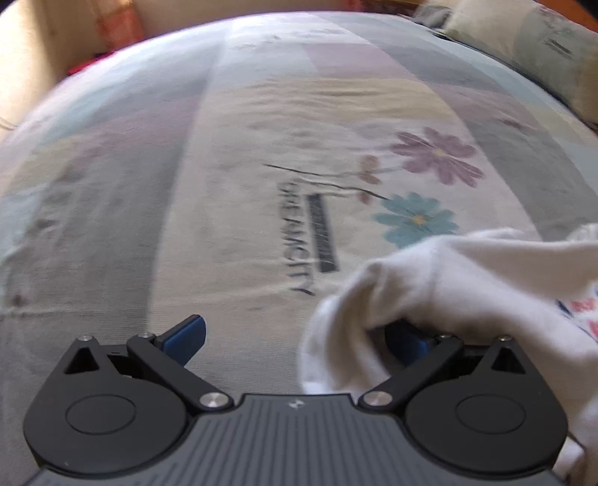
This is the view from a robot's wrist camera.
What distance is point column 104, row 227 from the camera at?
=> 21.8 cm
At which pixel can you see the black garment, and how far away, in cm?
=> black garment not visible
